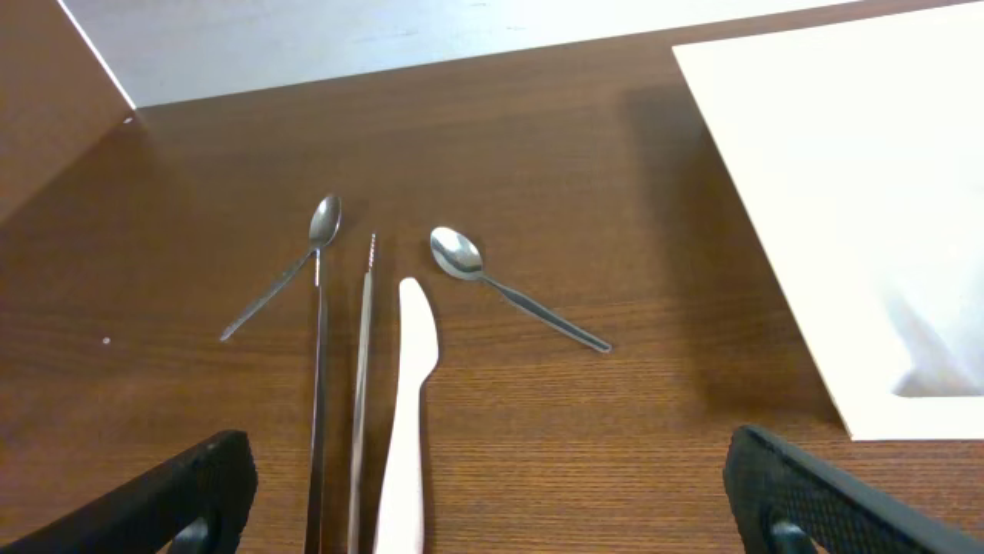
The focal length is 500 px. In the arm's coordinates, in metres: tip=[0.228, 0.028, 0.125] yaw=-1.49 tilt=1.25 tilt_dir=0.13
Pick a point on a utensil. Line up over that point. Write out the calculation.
Utensil: at (455, 253)
Going straight down, the gripper lands: below the picture
Error right in the picture ≈ -0.045 m
Error up in the picture ≈ 0.199 m
Picture right, in the arm's axes = (cos(yaw), sin(yaw)) = (cos(-1.49), sin(-1.49)) = (0.081, -0.997)
Picture up, in the arm's axes = (-sin(yaw), cos(yaw)) = (0.997, 0.081)
Move = error right * picture right + error up * picture up = -0.045 * (0.081, -0.997) + 0.199 * (0.997, 0.081) = (0.195, 0.061) m
Target = tip + move = (0.228, 0.028) + (0.195, 0.061) = (0.423, 0.089) m
Distance to move = sqrt(0.195^2 + 0.061^2) = 0.204 m
Lined up to begin with (within 0.02 m)? 0.204 >= 0.02, so no
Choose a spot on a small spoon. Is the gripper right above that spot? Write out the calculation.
Small spoon: at (326, 217)
Going straight down, the gripper lands: below the picture
Error right in the picture ≈ -0.148 m
Error up in the picture ≈ 0.256 m
Picture right, in the arm's axes = (cos(yaw), sin(yaw)) = (cos(-1.49), sin(-1.49)) = (0.081, -0.997)
Picture up, in the arm's axes = (-sin(yaw), cos(yaw)) = (0.997, 0.081)
Move = error right * picture right + error up * picture up = -0.148 * (0.081, -0.997) + 0.256 * (0.997, 0.081) = (0.243, 0.168) m
Target = tip + move = (0.228, 0.028) + (0.243, 0.168) = (0.471, 0.196) m
Distance to move = sqrt(0.243^2 + 0.168^2) = 0.295 m
Lined up (within 0.02 m)? 0.295 >= 0.02, so no
